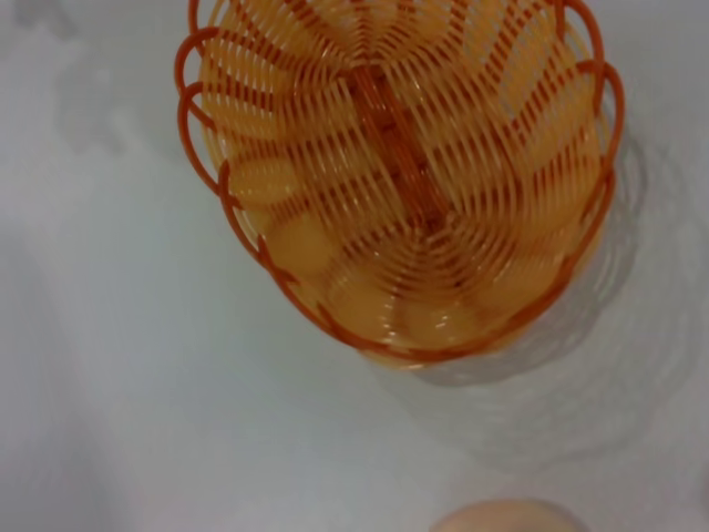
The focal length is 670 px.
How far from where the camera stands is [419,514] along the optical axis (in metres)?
0.234

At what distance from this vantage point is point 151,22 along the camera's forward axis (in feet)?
1.100

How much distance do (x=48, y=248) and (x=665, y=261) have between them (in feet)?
0.835

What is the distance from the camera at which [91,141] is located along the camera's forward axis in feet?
1.038

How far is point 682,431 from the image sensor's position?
0.228m

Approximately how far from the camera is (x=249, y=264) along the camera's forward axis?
278mm

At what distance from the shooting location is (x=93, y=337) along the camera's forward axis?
27.9 cm

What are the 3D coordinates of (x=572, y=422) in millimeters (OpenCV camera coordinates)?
(73, 54, 235)

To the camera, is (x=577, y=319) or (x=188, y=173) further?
(x=188, y=173)

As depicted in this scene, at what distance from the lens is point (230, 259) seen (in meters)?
0.281

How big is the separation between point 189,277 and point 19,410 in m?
0.086

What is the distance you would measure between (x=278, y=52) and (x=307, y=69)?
13mm

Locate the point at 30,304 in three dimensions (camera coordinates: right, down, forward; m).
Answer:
(-0.142, 0.016, 0.290)

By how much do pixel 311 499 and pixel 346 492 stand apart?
1.3 cm

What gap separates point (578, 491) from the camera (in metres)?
0.227

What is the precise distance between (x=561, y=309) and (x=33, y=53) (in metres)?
0.285

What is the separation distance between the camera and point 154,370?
0.885 ft

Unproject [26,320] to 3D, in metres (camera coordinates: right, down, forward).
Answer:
(-0.143, 0.023, 0.288)

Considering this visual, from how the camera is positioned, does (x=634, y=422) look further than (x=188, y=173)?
No

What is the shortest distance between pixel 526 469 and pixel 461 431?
0.082 ft
